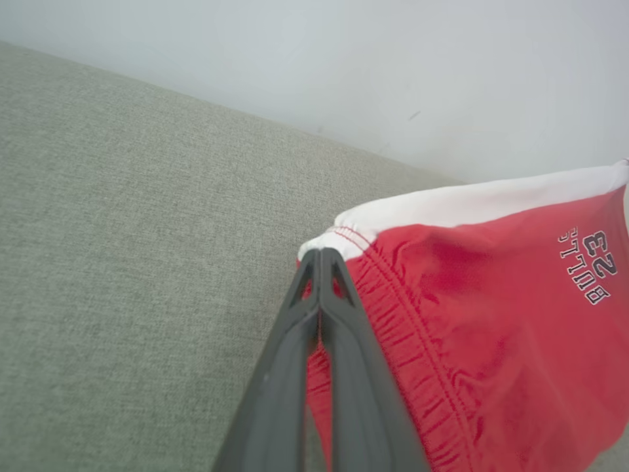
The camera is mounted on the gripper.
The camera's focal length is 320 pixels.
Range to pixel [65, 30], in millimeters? Roughly 360 mm from the viewpoint.
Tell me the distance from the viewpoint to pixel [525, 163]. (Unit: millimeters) Looks like 528 mm.
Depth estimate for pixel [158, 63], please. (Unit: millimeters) 396 mm from the camera.
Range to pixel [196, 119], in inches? Approximately 9.8 in.
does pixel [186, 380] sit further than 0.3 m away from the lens no
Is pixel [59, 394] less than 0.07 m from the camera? no
